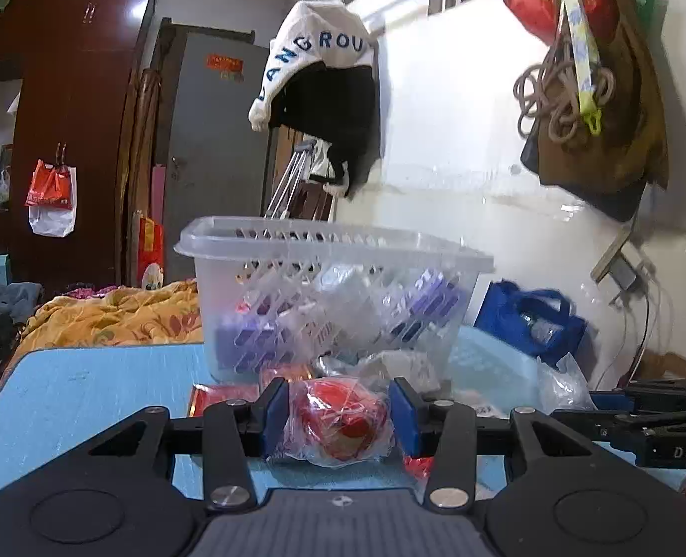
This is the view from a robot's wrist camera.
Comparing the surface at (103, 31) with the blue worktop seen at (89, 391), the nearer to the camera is the blue worktop seen at (89, 391).
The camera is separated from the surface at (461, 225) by 102.4 cm.
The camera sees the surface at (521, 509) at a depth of 4.7 cm.
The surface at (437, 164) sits 110.4 cm from the camera.
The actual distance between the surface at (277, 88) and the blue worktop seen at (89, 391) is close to 118.0 cm.
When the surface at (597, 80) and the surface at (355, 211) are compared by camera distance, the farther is the surface at (355, 211).
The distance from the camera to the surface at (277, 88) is 115.2 cm.
